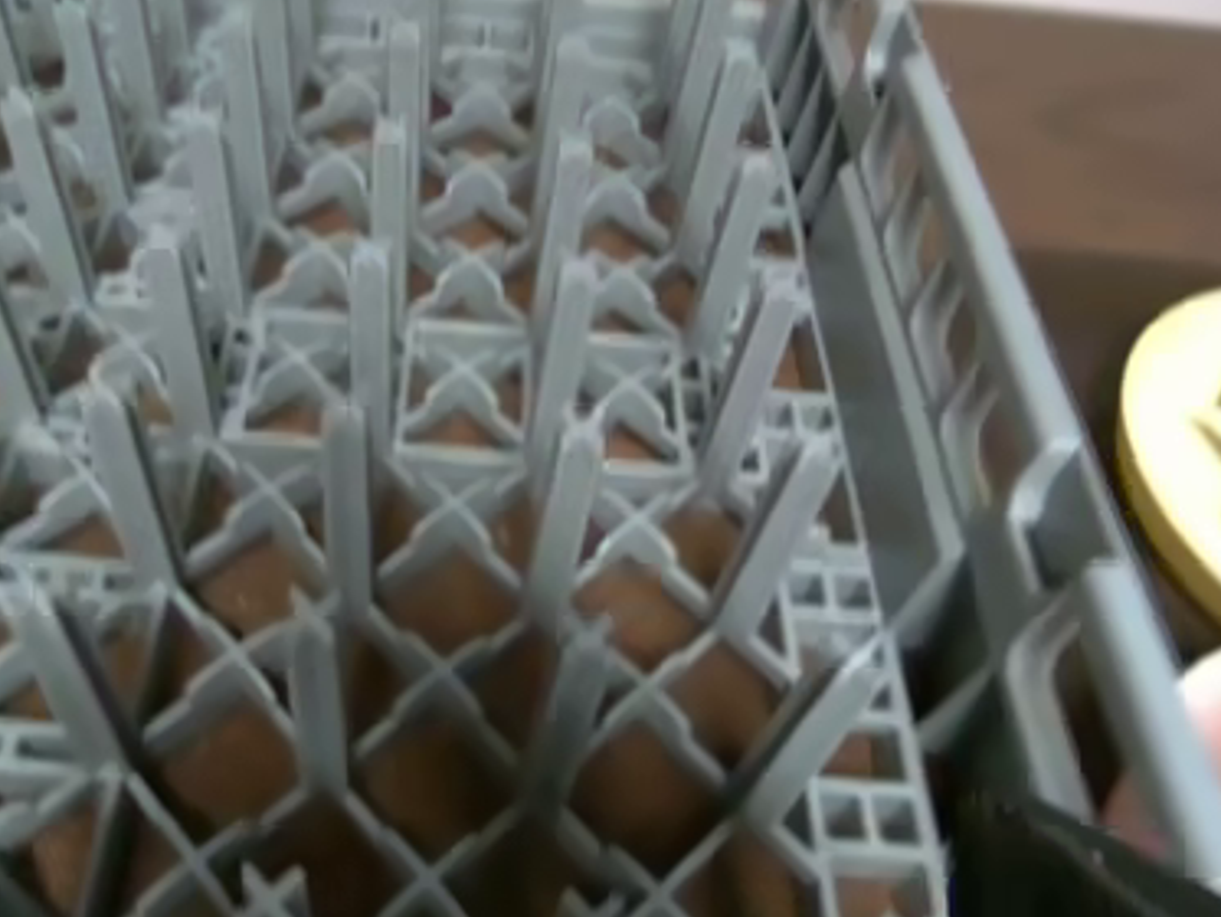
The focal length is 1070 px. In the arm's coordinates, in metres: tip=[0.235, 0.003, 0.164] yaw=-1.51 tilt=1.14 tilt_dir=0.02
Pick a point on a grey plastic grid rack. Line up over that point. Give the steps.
Grey plastic grid rack: at (243, 407)
Where the gripper would land: below the image
Offset right in the image: about -0.055 m
Offset up in the image: about 0.195 m
Image right, in the arm's axes = (cos(yaw), sin(yaw)) = (cos(-1.51), sin(-1.51)) = (0.061, -0.998)
Image up, in the arm's axes = (-sin(yaw), cos(yaw)) = (0.998, 0.061)
Move = offset right * image right + offset up * image up = -0.055 * (0.061, -0.998) + 0.195 * (0.998, 0.061) = (0.191, 0.067) m
Target = tip + move = (0.235, 0.003) + (0.191, 0.067) = (0.426, 0.070) m
Length of the move = sqrt(0.191^2 + 0.067^2) = 0.202 m
Lined up before the move (within 0.02 m)? 0.202 >= 0.02, so no
